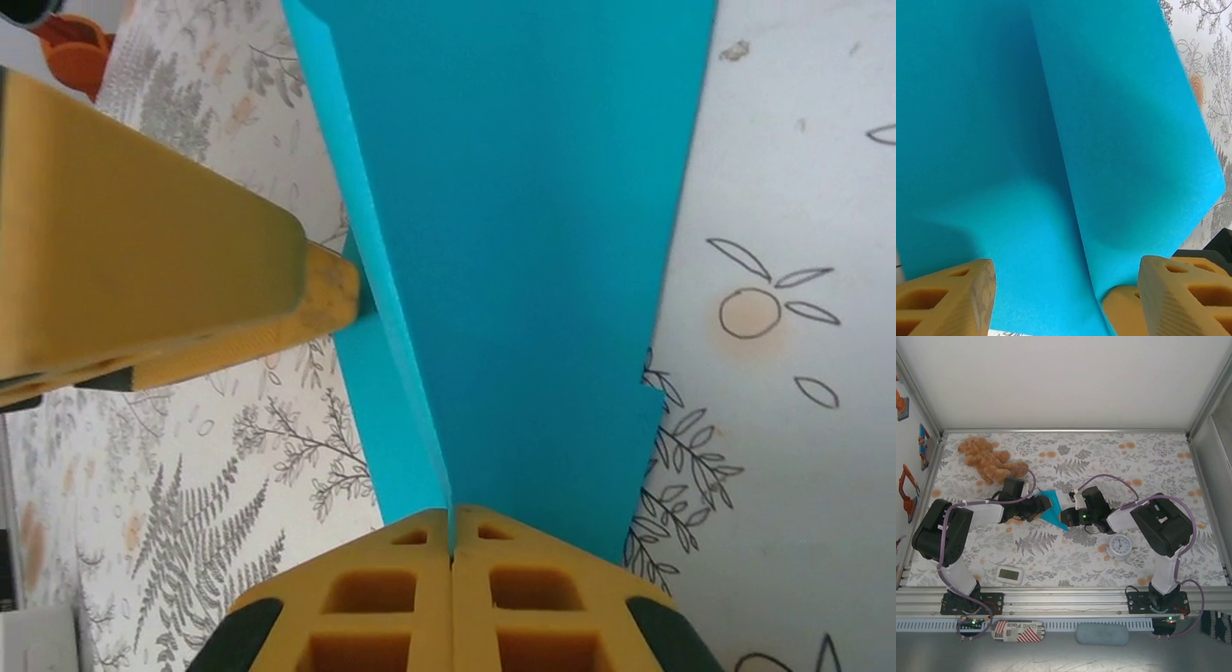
Operator question: is the folded paper at x=532, y=253 to the gripper's left in this view? Write 1 for yes and 0 for no.
0
